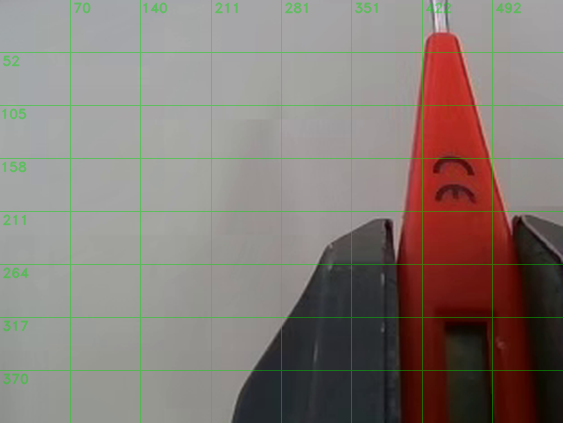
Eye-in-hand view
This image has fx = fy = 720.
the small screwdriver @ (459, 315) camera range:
7.8 cm.
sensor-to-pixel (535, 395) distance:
7.3 cm.
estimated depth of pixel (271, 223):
15.2 cm.
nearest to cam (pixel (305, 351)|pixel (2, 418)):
Pixel (305, 351).
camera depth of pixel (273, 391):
6.7 cm.
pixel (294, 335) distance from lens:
7.3 cm.
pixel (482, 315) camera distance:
7.8 cm.
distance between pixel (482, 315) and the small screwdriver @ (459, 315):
0.3 cm.
